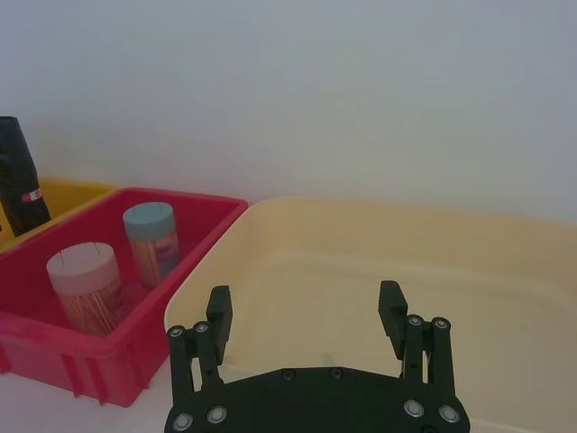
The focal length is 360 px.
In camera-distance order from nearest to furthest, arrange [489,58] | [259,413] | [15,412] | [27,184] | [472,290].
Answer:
[259,413]
[15,412]
[489,58]
[472,290]
[27,184]

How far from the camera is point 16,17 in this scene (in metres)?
0.413

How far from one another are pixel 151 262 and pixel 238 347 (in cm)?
12.4

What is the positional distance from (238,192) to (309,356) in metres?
0.225

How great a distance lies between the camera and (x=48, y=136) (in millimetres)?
479

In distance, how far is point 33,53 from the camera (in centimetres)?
42.9

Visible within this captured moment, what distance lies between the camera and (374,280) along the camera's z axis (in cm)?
38.9

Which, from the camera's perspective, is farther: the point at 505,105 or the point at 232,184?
the point at 232,184

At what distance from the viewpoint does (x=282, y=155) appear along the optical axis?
0.413 metres

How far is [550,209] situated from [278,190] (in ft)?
0.945

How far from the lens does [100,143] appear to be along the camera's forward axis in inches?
18.33

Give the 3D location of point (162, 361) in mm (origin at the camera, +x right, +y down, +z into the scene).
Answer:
(-105, 119, 290)

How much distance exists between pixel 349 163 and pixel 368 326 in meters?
0.173

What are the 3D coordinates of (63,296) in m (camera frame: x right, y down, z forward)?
(-0.181, 0.064, 0.280)

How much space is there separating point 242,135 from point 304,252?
156 millimetres

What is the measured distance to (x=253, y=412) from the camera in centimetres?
10.0

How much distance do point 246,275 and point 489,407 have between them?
239 millimetres

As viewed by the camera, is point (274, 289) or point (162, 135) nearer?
point (274, 289)

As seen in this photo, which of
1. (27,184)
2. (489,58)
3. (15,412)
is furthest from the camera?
(27,184)

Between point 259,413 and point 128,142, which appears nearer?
point 259,413

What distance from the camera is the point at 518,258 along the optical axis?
14.27 inches

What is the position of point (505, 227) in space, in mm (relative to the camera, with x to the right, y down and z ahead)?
(217, 11, 355)

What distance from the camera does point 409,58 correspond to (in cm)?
33.3
